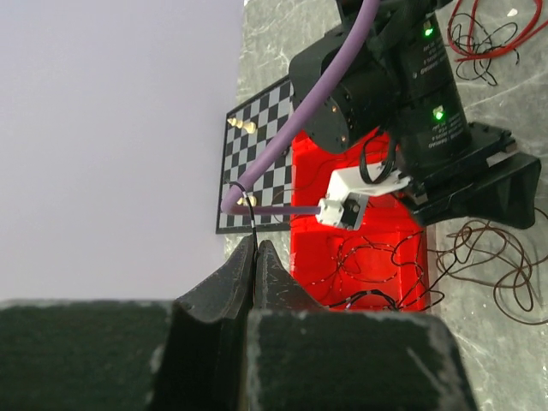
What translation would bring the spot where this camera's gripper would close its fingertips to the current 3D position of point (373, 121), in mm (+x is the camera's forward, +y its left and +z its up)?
(72, -73, 75)

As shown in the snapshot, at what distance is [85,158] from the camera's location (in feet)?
2.214

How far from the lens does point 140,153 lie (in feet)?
2.434

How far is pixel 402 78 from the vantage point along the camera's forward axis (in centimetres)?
22.5

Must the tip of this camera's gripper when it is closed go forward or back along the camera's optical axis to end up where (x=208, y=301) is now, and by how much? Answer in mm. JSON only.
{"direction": "back", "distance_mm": 69}

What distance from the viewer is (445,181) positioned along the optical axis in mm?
260

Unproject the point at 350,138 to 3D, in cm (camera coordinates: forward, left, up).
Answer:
(21.7, -5.0, 4.5)

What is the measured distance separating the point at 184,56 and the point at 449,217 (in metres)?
0.765

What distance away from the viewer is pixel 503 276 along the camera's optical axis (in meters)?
0.342

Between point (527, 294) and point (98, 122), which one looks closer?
point (527, 294)

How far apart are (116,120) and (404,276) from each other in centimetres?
65.0

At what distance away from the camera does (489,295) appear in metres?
0.349

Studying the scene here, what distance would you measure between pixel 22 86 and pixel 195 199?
39.8 centimetres

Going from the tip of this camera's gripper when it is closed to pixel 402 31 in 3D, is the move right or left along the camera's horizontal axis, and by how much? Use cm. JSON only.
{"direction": "right", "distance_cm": 8.8}

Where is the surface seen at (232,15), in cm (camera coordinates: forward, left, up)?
(92.0, 11.2, 53.1)

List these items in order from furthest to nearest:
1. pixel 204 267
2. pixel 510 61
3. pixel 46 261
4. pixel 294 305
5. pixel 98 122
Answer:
pixel 204 267
pixel 98 122
pixel 46 261
pixel 510 61
pixel 294 305

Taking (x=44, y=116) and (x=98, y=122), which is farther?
(x=98, y=122)

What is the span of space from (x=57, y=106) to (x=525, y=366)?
82.5 centimetres

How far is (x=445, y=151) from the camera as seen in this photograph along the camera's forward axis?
0.829ft

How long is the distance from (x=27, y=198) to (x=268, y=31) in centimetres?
63.2

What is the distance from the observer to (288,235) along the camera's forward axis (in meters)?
0.633

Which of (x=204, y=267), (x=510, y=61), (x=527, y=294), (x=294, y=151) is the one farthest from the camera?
(x=204, y=267)

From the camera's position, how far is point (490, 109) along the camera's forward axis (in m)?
0.374

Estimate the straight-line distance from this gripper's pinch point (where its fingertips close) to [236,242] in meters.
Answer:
0.642

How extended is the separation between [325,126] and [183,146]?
2.079 ft

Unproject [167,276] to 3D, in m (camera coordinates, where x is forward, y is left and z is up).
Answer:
(0.750, 0.236, -0.155)
